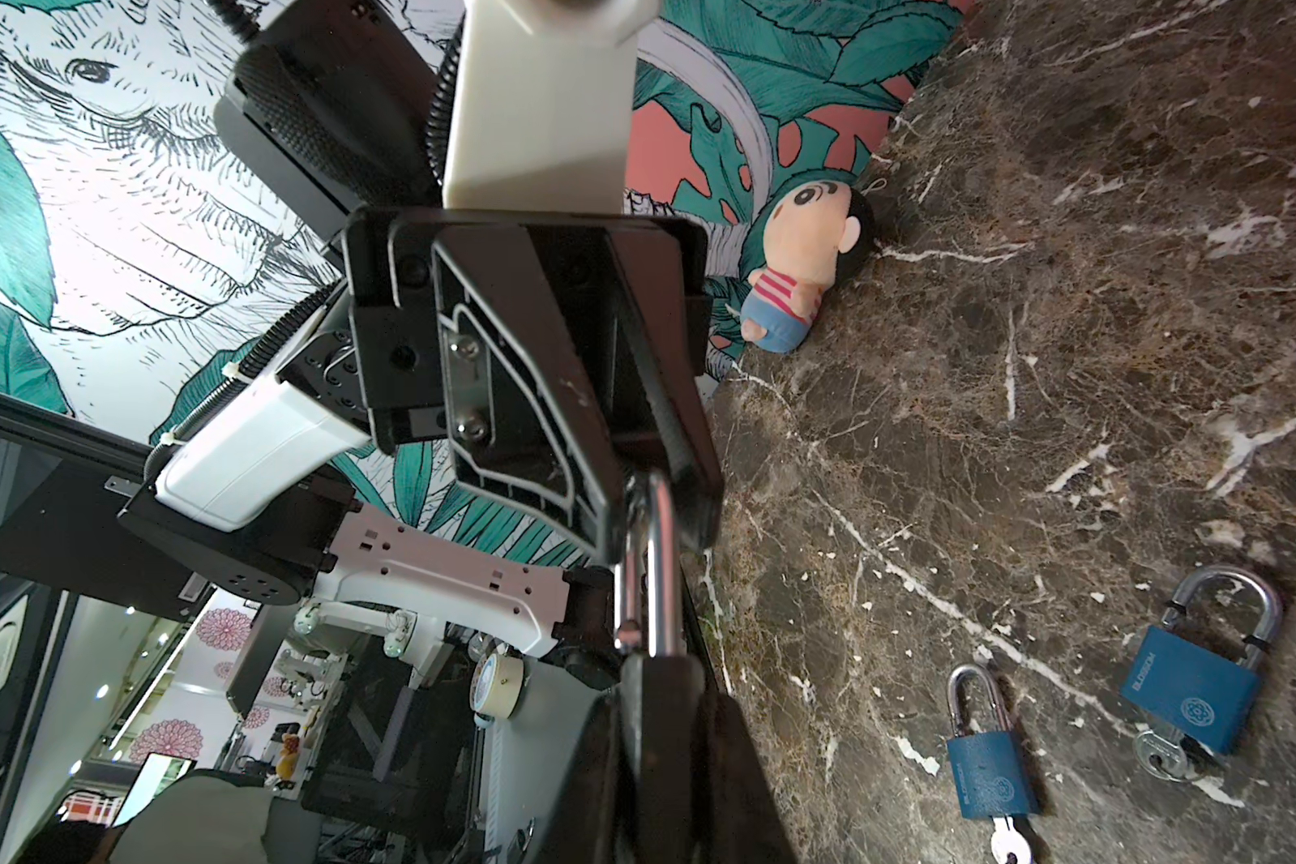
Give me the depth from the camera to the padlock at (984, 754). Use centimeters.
29 cm

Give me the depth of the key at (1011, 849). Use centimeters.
27 cm

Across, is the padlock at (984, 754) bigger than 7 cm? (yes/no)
No

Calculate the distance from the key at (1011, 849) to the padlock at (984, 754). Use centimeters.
4 cm

